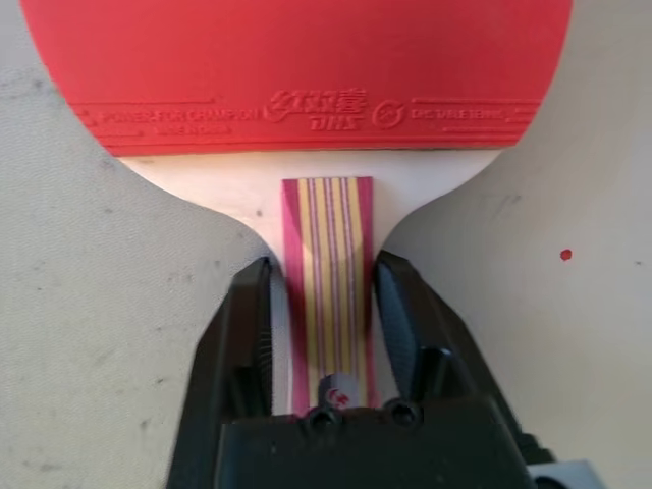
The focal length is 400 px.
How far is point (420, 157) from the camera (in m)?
0.11
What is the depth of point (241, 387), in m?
0.08
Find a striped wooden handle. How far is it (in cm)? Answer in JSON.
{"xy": [326, 265], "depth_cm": 11.2}
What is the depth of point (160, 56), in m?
0.09
